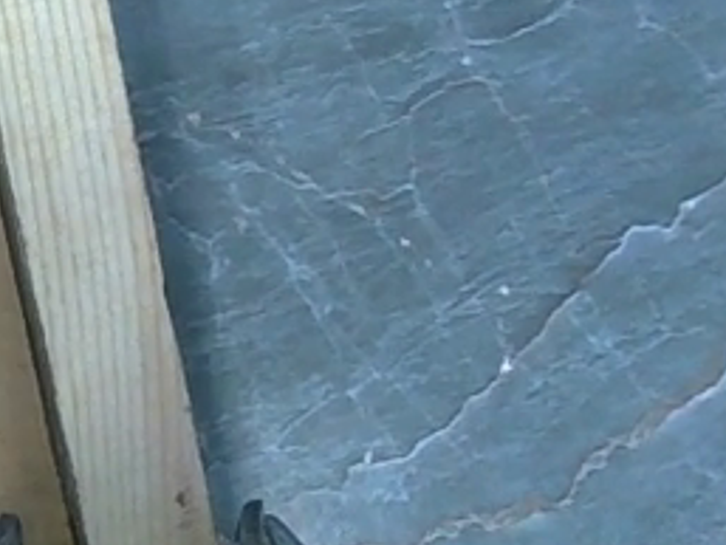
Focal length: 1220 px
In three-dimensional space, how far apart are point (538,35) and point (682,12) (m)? Approx. 0.020 m
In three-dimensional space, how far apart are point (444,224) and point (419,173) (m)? Approx. 0.008 m
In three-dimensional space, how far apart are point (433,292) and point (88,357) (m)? Approx. 0.050 m
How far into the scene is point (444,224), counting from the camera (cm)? Approx. 16.9 cm
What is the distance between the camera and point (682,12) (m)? Approx. 0.176 m
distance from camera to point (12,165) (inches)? Approx. 5.5 in
